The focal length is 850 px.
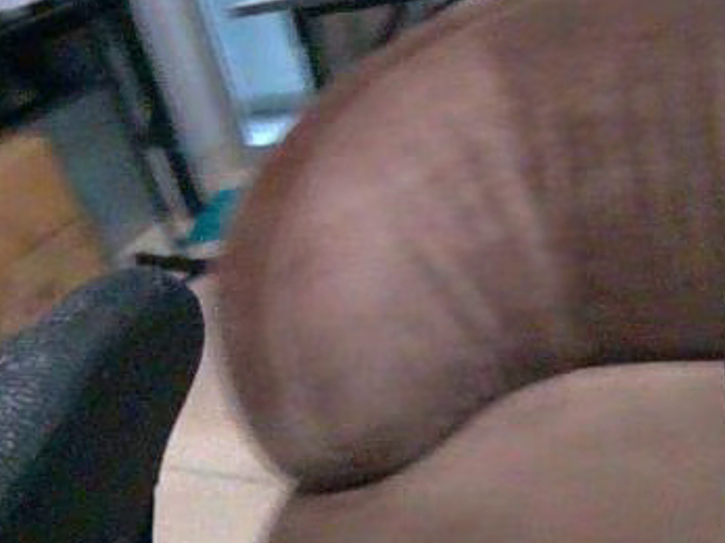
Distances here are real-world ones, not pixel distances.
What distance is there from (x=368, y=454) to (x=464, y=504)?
0.103 meters

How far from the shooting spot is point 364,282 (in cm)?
74.2

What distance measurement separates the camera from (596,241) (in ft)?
2.574

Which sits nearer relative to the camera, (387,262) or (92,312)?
(92,312)

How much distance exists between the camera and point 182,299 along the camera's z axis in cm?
10.4

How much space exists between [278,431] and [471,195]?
271mm

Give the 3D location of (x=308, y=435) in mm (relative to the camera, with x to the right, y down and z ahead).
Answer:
(-46, 141, 740)

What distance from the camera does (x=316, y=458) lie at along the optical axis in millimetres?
751

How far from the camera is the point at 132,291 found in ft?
0.317

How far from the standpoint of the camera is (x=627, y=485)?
0.662 m

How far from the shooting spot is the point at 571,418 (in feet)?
2.510

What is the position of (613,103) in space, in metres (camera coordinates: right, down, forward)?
(0.226, -0.151, 0.760)

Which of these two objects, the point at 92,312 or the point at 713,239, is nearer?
the point at 92,312

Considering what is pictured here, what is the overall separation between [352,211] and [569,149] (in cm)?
20.9

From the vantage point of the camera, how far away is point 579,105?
30.30 inches

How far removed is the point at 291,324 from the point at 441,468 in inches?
7.31

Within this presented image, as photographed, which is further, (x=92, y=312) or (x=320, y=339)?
(x=320, y=339)

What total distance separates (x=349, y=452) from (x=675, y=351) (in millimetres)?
324

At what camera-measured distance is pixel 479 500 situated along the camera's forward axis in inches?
27.38

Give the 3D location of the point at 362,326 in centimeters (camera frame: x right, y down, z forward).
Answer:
(0.1, 4.8, 73.9)

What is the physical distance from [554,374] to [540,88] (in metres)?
0.278
